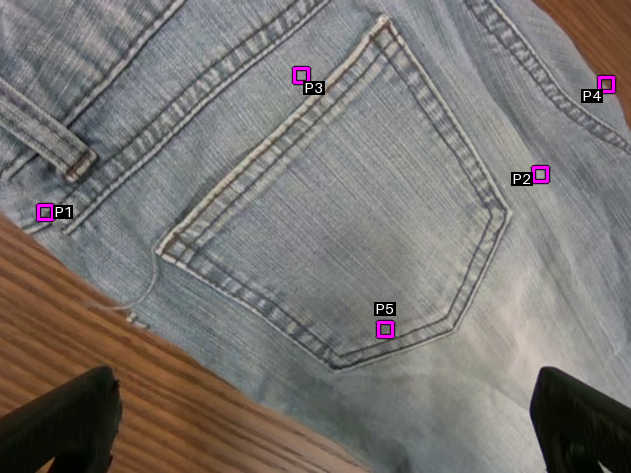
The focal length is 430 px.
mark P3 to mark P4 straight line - 0.179 meters
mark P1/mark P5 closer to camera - Mark P1
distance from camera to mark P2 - 0.238 meters
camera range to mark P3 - 0.199 meters
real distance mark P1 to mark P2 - 0.251 meters
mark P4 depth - 0.238 meters
